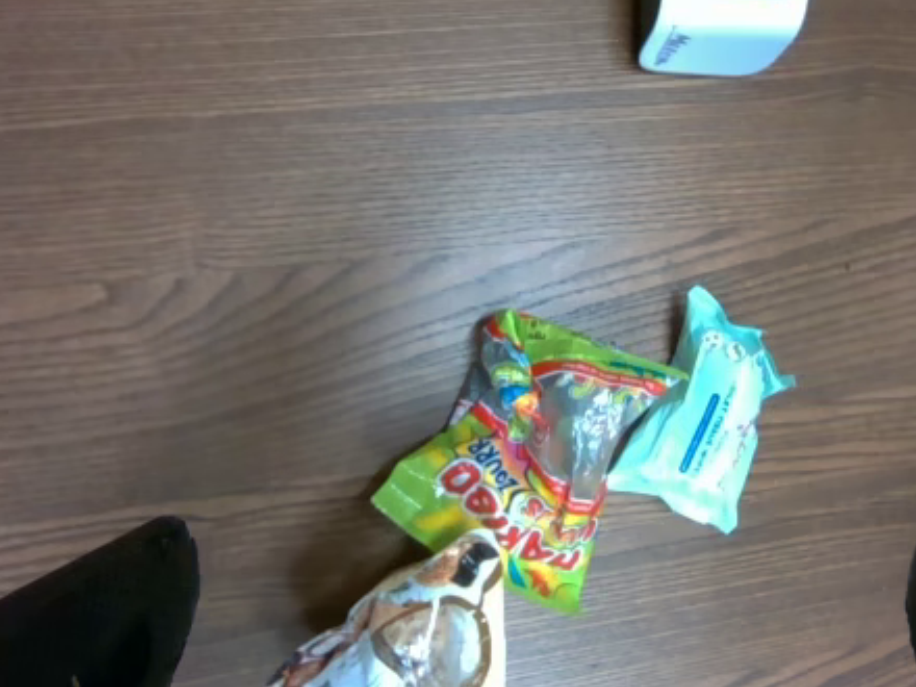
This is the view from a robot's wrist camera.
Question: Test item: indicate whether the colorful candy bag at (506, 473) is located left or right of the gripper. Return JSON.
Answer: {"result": "left"}

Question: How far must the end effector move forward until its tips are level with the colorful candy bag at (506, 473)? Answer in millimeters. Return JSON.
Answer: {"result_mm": 222}

